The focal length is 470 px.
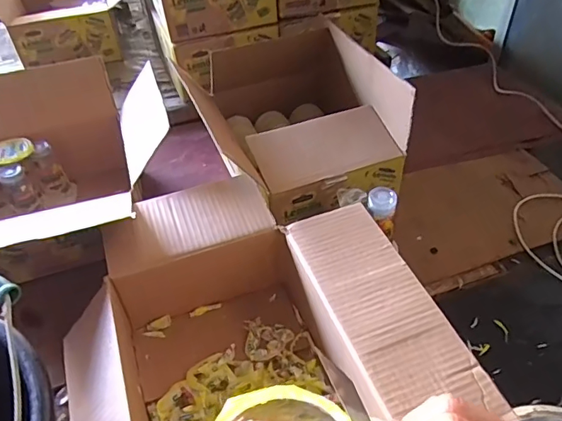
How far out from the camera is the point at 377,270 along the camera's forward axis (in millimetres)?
587

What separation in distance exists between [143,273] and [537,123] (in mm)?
881

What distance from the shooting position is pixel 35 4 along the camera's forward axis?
1.271 metres

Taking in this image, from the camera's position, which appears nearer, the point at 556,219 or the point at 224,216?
the point at 224,216

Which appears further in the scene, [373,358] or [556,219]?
[556,219]

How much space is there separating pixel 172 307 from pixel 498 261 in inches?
20.62

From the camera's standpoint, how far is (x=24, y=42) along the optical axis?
1.117 meters

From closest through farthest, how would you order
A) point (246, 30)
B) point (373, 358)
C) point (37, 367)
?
point (37, 367), point (373, 358), point (246, 30)

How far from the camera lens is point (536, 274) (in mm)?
749

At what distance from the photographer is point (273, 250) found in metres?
0.665

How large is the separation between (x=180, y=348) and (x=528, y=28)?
3.822 feet

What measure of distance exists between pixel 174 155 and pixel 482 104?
0.709 meters

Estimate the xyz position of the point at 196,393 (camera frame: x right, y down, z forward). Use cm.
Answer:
(-10.6, 23.0, 58.9)

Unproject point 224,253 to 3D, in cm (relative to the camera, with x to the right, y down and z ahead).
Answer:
(-7.9, 6.0, 65.4)

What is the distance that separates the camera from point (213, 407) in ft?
1.913

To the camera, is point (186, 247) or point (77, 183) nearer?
point (186, 247)

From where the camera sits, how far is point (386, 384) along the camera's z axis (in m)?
0.487

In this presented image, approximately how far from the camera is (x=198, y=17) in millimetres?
962

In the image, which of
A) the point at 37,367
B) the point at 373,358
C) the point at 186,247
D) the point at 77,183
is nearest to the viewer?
the point at 37,367

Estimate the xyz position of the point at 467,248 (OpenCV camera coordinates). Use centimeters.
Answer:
(31.3, 6.4, 78.5)

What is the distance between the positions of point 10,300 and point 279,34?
2.711 feet

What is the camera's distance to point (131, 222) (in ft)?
2.125

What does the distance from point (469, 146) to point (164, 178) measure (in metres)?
0.632
